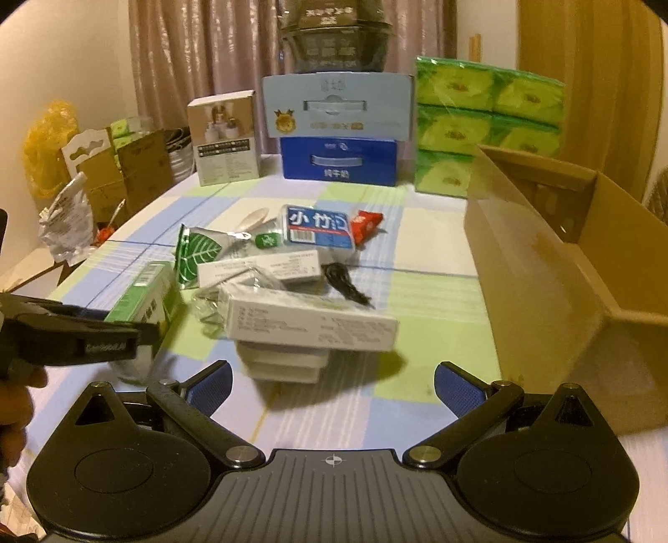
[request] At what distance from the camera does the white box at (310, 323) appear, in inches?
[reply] Its depth is about 7.7 in.
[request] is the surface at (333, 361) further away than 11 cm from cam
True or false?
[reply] True
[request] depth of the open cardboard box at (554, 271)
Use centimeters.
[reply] 15.2 cm from the camera.
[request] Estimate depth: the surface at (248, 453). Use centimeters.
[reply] Roughly 5.7 cm.
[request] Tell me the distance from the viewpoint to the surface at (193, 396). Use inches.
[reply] The camera is 3.6 in from the surface at (193, 396).
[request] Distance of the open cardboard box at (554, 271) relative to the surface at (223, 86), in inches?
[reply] Somewhere around 68.3 in.
